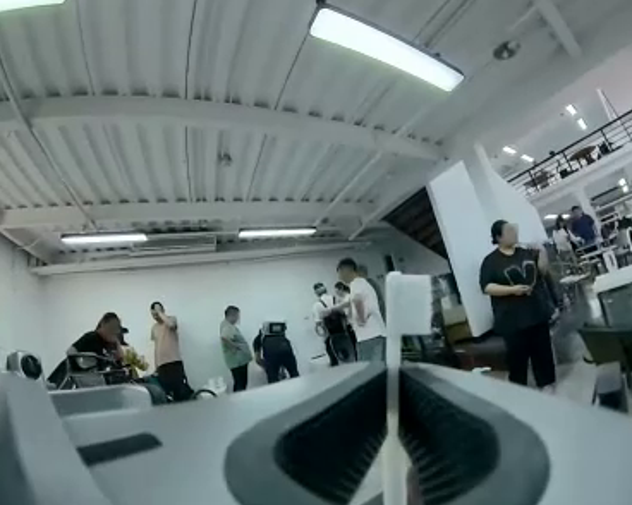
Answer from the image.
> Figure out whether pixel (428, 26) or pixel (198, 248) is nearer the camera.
pixel (428, 26)
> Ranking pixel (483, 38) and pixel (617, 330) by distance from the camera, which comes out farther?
pixel (483, 38)
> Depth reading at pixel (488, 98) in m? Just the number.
1.96
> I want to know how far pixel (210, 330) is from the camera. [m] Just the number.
4.16
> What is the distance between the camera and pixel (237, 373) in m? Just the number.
3.61
